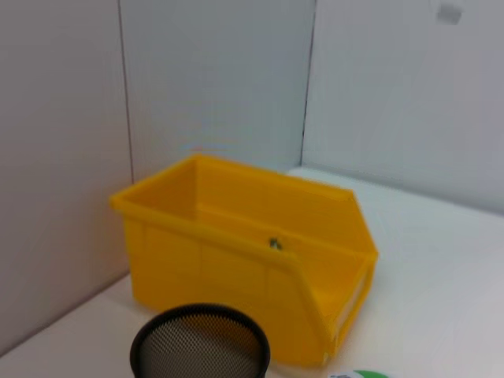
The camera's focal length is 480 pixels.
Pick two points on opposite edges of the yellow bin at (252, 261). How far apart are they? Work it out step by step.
Physical size ≈ 23.6 cm
Edge pixels: (124, 230), (369, 290)
Size in pixels = √((369 - 124)² + (290 - 230)²) = 252 px
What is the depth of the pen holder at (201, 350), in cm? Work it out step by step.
Physical size ≈ 8.3 cm
Edge pixels: (133, 340), (267, 340)
Size in pixels = 267 - 133 = 134 px
Distance = focal length × physical size / size in pixels = 480 × 8.3 / 134 = 29.7 cm
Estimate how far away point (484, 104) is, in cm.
68.3
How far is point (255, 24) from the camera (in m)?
0.623
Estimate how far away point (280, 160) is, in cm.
79.6
